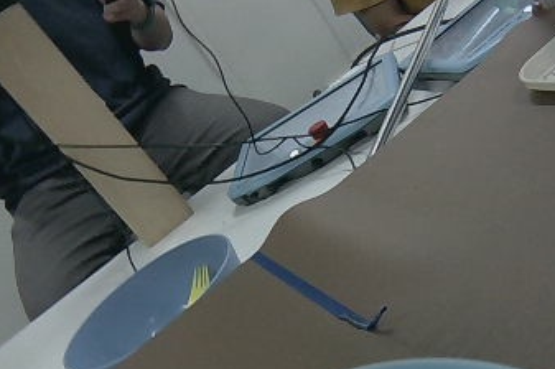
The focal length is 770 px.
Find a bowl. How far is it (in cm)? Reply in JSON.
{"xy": [147, 302], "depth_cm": 81.7}
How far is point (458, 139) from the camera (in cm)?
62.7
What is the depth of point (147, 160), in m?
1.18
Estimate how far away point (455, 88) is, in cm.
71.9
